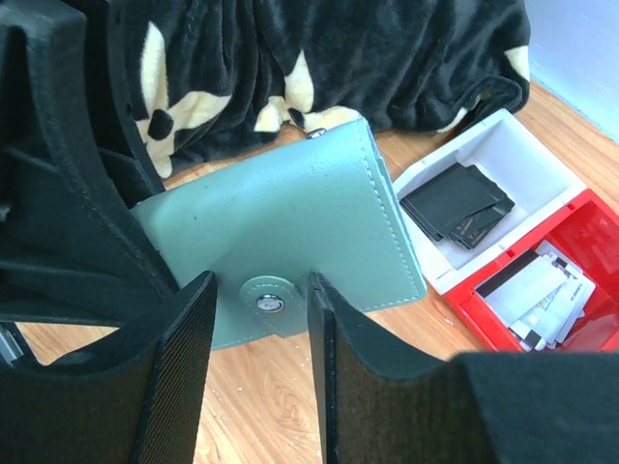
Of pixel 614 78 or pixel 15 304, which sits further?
pixel 614 78

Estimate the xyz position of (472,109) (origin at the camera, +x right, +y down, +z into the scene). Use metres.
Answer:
(0.189, -0.143, 0.499)

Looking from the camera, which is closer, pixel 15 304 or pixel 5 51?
pixel 5 51

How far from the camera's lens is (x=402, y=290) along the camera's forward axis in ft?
0.472

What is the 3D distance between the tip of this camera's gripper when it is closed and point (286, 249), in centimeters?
2.0

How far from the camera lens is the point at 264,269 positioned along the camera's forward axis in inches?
5.58

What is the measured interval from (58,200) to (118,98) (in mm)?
40

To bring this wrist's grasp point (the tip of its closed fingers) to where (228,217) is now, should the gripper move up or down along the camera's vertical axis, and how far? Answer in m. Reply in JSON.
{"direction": "up", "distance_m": 0.023}

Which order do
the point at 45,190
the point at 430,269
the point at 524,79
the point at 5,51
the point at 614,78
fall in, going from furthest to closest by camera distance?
1. the point at 614,78
2. the point at 524,79
3. the point at 430,269
4. the point at 45,190
5. the point at 5,51

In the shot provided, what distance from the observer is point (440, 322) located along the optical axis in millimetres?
454

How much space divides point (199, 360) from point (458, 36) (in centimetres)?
46.0

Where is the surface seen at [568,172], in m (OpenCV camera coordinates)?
(0.267, -0.062, 0.448)

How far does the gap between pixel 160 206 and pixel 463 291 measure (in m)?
0.355

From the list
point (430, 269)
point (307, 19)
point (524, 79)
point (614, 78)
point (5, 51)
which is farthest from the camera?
point (614, 78)

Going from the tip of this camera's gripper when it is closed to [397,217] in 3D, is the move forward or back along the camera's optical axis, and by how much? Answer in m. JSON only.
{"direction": "back", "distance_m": 0.021}

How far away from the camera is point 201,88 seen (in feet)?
1.311

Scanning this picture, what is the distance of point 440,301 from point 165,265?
0.376 metres

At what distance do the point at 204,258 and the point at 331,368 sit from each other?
0.072 m

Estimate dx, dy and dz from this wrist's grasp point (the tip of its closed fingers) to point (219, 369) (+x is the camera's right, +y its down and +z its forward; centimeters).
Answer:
(-7.4, 11.9, 26.3)

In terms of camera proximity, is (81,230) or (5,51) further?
(81,230)

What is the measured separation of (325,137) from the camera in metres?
0.123

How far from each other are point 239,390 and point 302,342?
0.256 ft

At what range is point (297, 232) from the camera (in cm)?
13.2

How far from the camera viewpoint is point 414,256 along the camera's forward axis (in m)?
0.140

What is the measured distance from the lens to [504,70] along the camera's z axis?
48.3cm

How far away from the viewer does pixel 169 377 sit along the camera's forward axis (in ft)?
0.271

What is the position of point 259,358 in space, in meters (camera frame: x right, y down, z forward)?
(-0.051, 0.128, 0.419)
